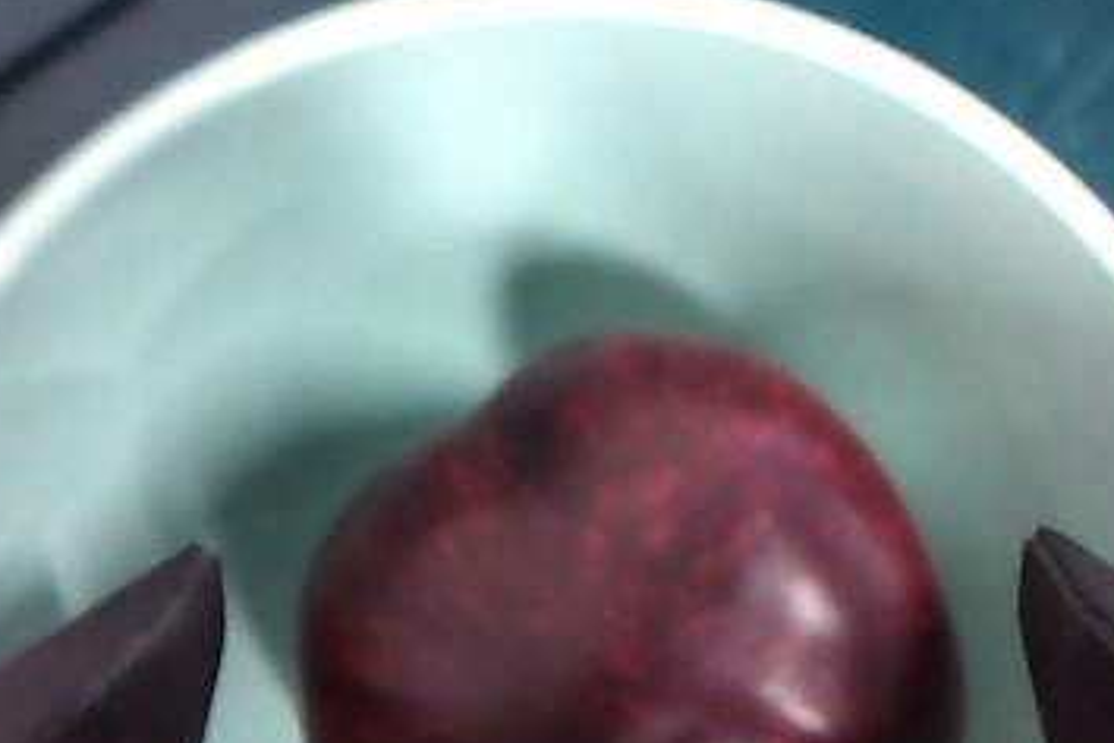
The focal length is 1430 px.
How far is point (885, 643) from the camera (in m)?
0.118
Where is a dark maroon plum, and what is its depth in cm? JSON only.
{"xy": [630, 662], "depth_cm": 11.2}
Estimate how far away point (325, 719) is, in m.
0.121
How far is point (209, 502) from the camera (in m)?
0.158
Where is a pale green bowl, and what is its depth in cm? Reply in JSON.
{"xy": [1074, 332], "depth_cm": 13.1}
